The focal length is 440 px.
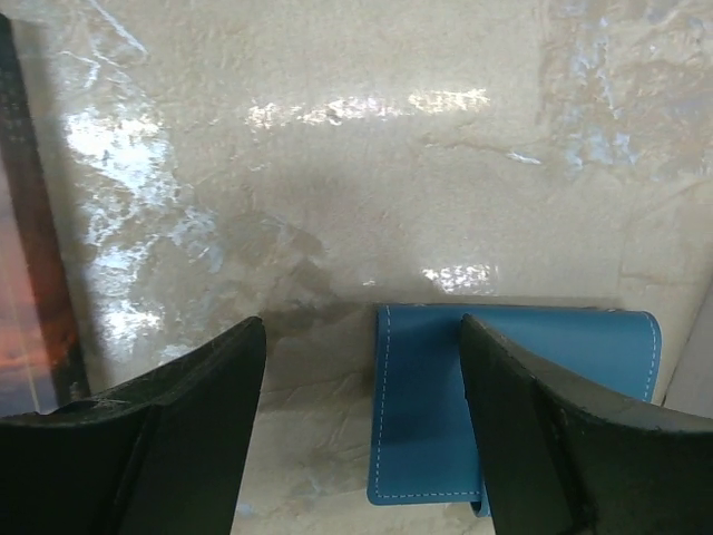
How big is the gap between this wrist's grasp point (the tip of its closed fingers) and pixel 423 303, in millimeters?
26

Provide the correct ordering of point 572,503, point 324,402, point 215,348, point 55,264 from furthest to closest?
1. point 324,402
2. point 55,264
3. point 215,348
4. point 572,503

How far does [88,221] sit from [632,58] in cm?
19.2

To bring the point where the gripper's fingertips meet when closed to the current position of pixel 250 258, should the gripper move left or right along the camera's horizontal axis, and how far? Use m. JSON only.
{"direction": "left", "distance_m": 0.037}

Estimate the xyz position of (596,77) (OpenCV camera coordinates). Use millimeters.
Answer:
(81, -69, 153)

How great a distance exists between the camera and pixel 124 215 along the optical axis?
13.8cm

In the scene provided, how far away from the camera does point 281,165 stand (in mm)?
142

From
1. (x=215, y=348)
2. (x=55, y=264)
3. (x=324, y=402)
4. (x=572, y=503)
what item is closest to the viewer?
(x=572, y=503)

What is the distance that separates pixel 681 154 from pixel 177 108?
7.09 inches

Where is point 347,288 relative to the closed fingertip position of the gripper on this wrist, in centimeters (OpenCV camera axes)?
(-0.5, -1.3, 0.5)

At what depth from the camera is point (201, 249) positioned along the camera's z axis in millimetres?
144

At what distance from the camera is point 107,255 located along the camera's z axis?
139mm

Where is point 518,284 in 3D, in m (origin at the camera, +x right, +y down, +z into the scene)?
(0.058, 0.004, 0.165)

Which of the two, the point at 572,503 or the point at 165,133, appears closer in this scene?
the point at 572,503

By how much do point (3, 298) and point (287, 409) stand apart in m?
0.093

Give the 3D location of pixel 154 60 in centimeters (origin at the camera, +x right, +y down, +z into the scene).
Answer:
(-6.3, -6.4, 13.0)

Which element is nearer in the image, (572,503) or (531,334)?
(572,503)

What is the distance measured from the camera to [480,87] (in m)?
0.147

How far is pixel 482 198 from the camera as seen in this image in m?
0.155

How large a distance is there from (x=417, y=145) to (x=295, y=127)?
41 mm

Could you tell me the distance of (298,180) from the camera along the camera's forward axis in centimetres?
14.4

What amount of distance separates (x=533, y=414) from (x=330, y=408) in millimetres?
95

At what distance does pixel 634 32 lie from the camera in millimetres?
151

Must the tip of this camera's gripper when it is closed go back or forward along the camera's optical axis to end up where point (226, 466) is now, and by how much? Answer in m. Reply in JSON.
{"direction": "back", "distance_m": 0.042}

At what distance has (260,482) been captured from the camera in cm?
16.5
